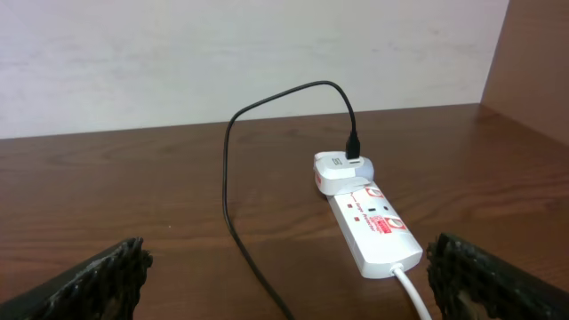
Input: From where this photo was taken, how far away is the socket located at (372, 225), in centimeters?
Output: 30.1
Input: Distance of the surface at (283, 204) from the lens, in centimeters?
Output: 37.3
Input: Tell me the distance from the viewpoint to the surface at (34, 116). Answer in centimeters.
Output: 55.1
Input: From the camera's point of view, how much farther is the surface at (193, 34) than the surface at (444, 163), in centimeters?
Output: 7.9
Input: Guess how far the surface at (34, 196) is from the lens. Answer in centimeters.
Output: 41.0
Input: The surface at (88, 37) is less than 20 cm from camera, true? True or false?
Output: False
Input: Estimate the true distance between the socket located at (372, 225) and the surface at (283, 204). Answer in centimeters.
Output: 11.8
